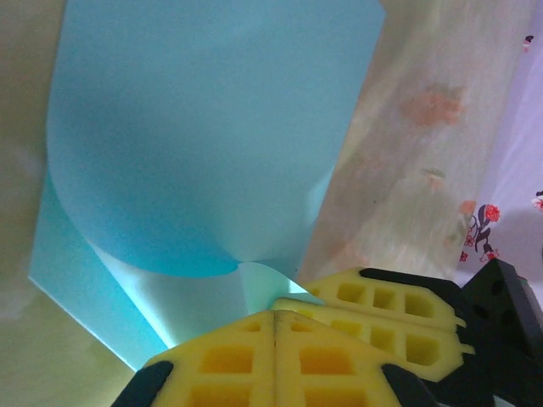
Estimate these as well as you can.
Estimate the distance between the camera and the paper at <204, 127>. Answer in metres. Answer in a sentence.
The camera is 0.086 m from the paper at <204, 127>.
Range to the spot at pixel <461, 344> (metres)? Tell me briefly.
Approximately 0.105 m.
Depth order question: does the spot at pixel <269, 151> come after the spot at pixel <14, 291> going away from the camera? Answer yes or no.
yes
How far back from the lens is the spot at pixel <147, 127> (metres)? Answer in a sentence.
It's about 0.074 m away.
